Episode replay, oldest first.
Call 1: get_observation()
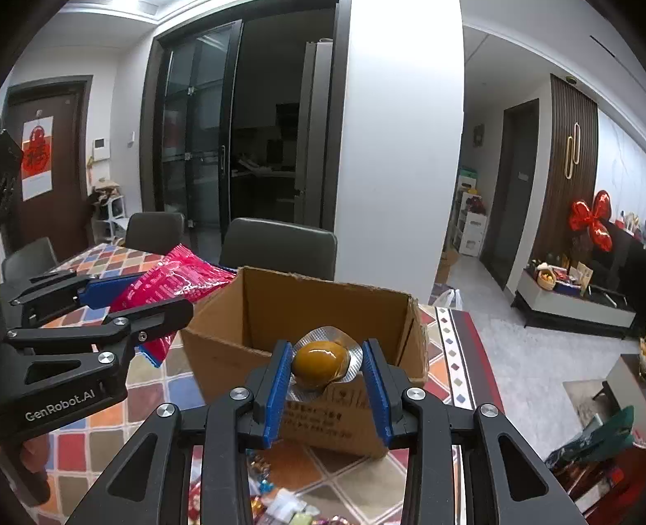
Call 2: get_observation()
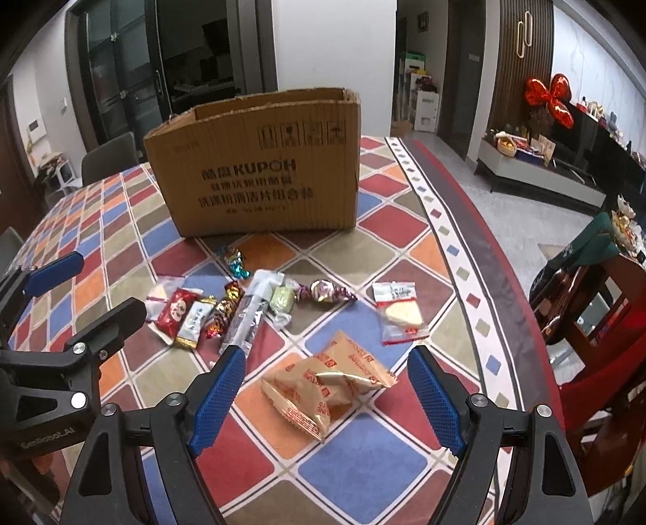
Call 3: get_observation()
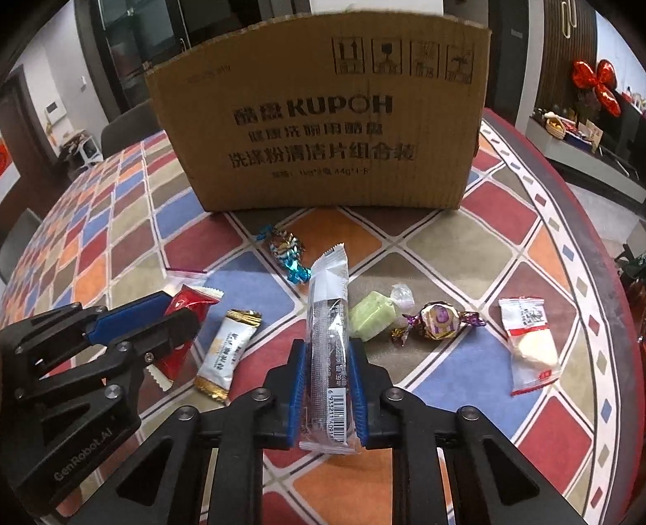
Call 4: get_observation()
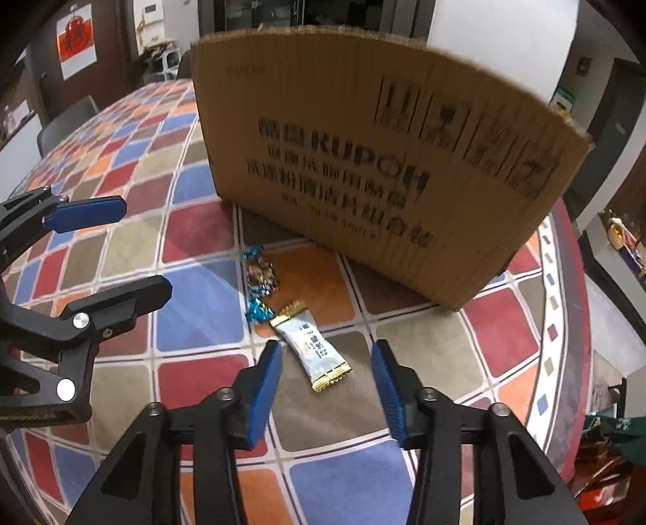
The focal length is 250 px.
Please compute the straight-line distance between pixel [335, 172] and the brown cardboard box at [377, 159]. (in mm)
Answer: 28
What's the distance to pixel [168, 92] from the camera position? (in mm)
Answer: 520
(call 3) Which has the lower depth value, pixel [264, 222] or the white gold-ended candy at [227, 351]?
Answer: white gold-ended candy at [227, 351]
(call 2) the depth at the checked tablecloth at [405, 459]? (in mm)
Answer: 131
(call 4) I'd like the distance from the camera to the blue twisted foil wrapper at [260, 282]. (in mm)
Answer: 161
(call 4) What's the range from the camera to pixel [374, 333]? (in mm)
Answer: 160
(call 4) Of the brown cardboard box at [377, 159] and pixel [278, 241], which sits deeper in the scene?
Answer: pixel [278, 241]
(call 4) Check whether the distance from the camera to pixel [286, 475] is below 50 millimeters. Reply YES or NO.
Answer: NO
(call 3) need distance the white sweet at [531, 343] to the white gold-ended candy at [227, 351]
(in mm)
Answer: 181
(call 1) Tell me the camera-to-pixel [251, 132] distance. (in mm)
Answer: 3299
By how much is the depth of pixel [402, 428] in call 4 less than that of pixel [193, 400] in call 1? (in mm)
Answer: 220
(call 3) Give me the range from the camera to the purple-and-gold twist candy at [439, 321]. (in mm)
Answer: 123
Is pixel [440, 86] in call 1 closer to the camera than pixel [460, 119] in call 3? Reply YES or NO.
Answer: NO
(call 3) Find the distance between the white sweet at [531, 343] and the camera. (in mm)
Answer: 107
